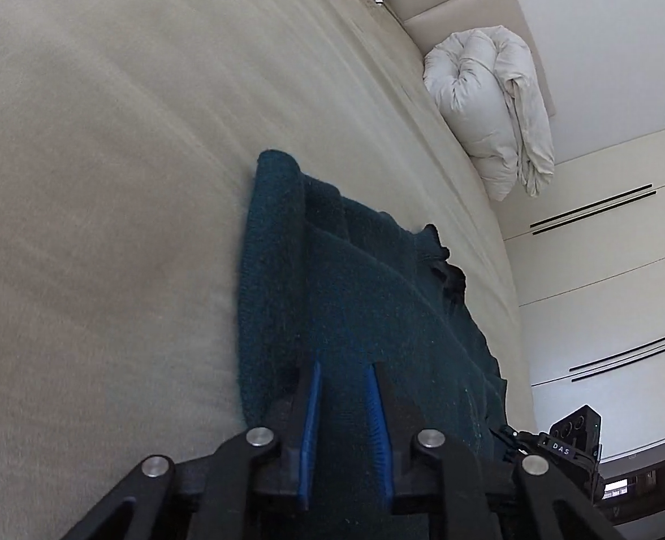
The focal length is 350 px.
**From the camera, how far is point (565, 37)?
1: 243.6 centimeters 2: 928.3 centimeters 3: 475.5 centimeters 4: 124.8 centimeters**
4

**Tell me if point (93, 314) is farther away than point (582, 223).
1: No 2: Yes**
1

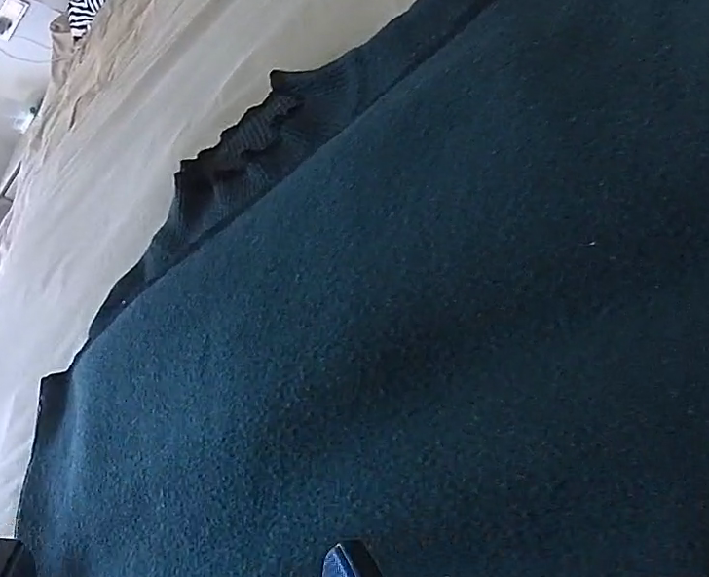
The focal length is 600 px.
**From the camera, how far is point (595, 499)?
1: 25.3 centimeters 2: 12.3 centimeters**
2

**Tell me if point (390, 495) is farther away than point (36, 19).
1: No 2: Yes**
1

